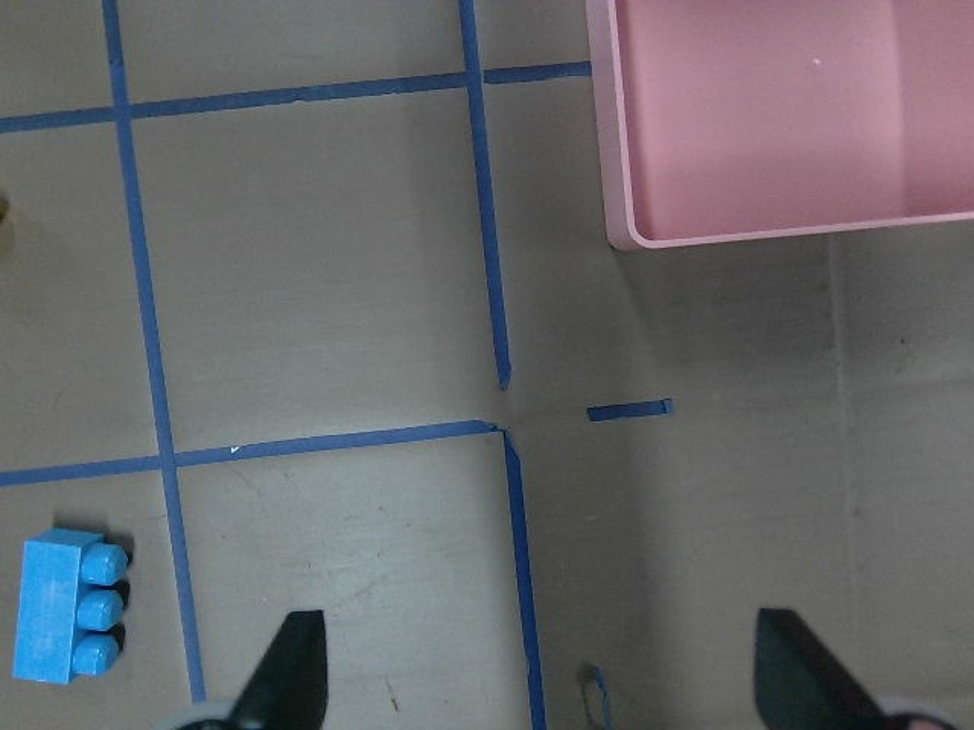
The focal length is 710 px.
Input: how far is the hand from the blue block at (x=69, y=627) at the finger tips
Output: 442mm.
